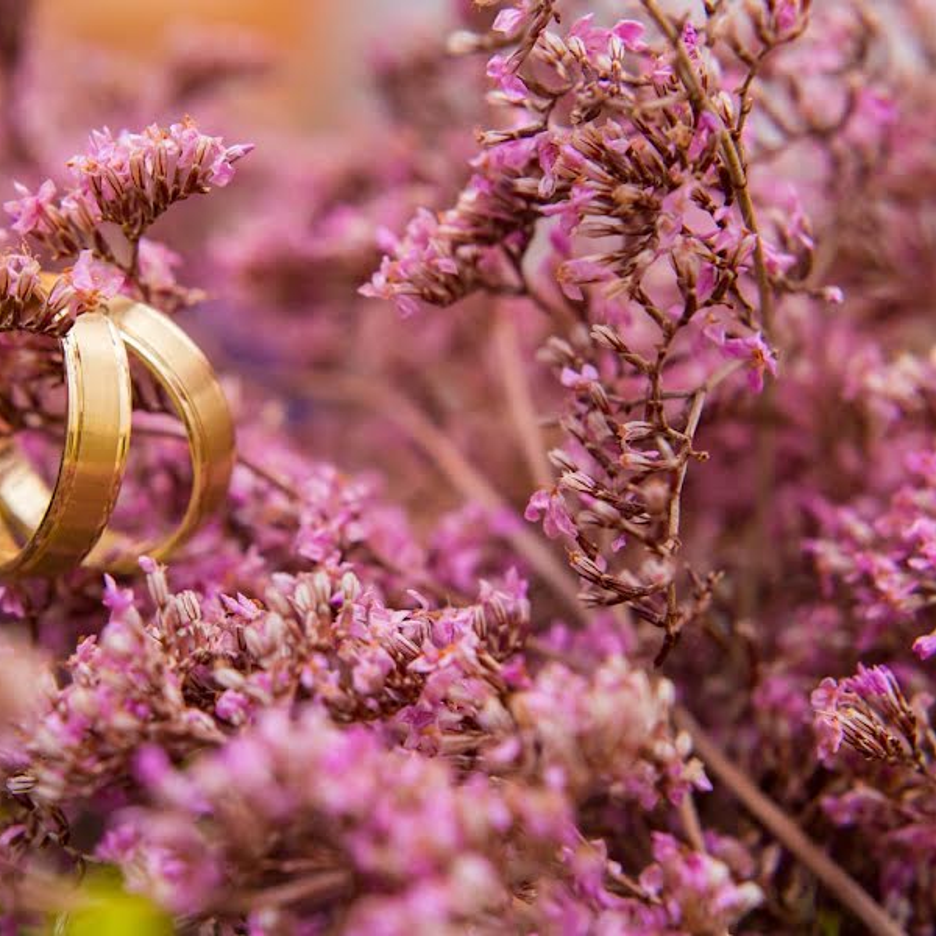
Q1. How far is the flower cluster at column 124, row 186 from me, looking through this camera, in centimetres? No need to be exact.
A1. 13 centimetres.

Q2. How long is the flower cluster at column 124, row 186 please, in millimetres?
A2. 19 millimetres.

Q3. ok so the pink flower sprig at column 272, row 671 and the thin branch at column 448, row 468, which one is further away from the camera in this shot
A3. The thin branch.

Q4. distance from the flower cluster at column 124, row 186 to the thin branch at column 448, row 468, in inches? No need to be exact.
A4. 3 inches.

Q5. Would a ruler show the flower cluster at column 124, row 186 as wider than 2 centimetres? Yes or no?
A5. No.

